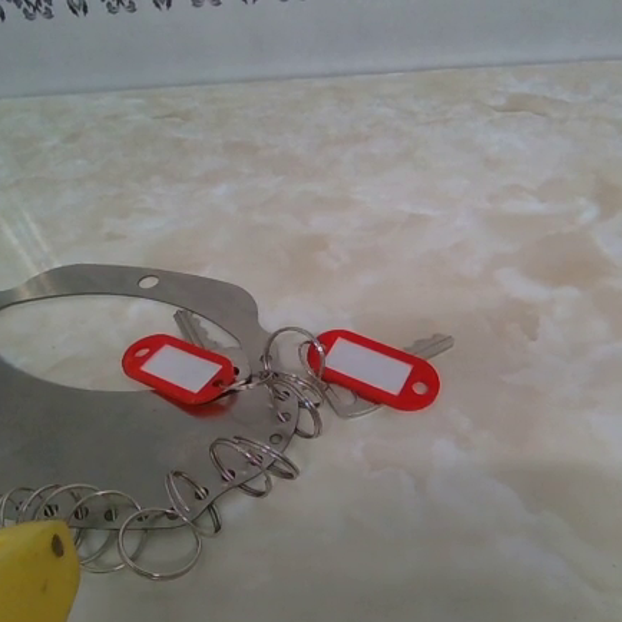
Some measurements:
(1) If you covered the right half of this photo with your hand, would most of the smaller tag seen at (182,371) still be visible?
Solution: yes
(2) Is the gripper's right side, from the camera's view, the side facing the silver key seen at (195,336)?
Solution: no
